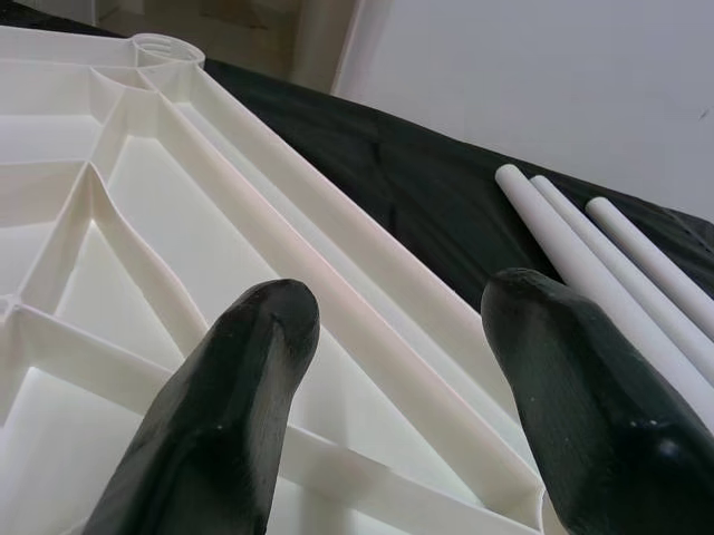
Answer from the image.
Going by depth from the camera, is pixel (418,264) the nearer one relative to pixel (404,161)? (yes/no) -> Yes.
Going by depth from the camera, is pixel (320,207) the nearer one relative to pixel (146,324)? (yes/no) -> No.
Going by depth from the camera, is pixel (526,287) the nearer one relative to pixel (350,488)? (yes/no) -> Yes.
How far would I have to move to get from pixel (320,207) to pixel (376,476) in a straight line? -> 0.158m.
Kindly provide the distance between pixel (418,264) and pixel (146,324). -> 0.125m.
